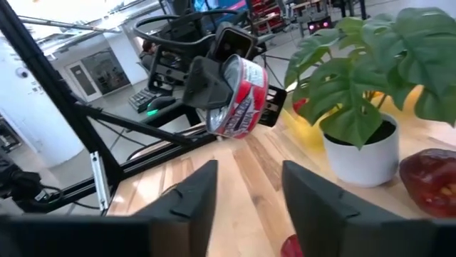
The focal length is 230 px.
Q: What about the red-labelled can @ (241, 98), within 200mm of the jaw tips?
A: yes
